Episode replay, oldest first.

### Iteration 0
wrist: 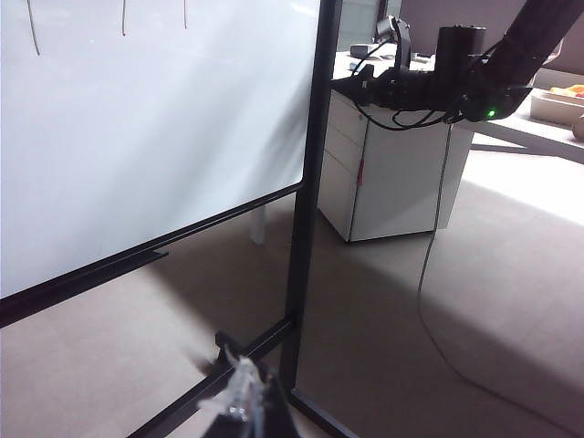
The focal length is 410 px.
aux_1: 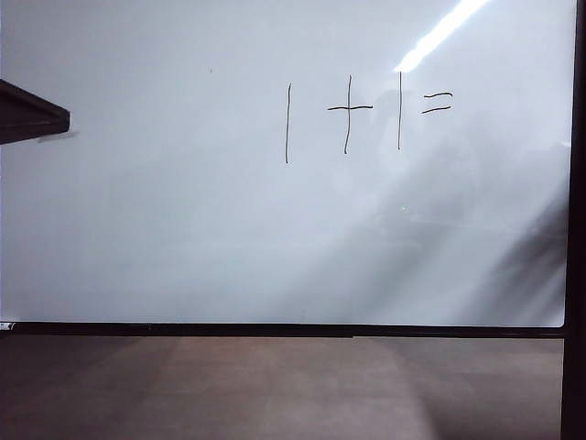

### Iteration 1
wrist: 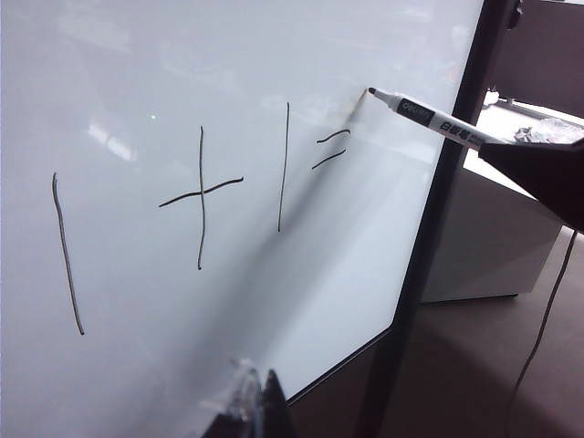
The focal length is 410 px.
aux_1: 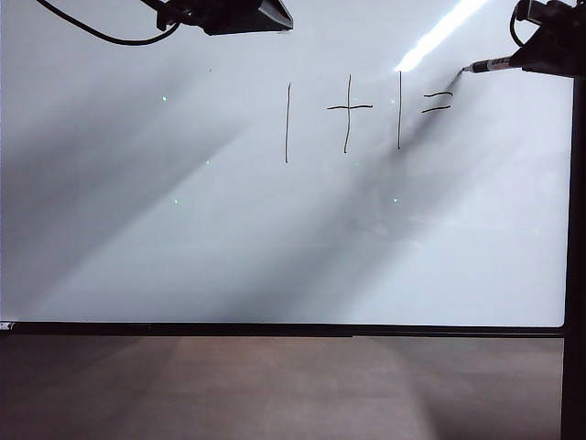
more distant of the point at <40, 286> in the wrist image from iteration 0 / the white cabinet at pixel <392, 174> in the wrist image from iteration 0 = the white cabinet at pixel <392, 174> in the wrist image from iteration 0
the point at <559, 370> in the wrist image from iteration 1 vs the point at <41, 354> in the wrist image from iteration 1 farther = the point at <559, 370> in the wrist image from iteration 1
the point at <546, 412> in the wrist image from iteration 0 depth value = 1.16 m
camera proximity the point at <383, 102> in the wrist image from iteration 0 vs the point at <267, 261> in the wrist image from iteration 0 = the point at <383, 102> in the wrist image from iteration 0
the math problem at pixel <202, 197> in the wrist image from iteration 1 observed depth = 0.28 m
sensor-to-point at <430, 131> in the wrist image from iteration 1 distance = 0.45 m
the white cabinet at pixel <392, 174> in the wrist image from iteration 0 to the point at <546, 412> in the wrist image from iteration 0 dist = 0.96 m
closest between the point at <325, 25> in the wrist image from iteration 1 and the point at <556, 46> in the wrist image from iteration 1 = the point at <325, 25> in the wrist image from iteration 1
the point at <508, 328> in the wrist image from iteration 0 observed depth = 1.46 m
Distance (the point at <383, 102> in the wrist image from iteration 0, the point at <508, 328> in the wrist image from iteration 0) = 1.16 m
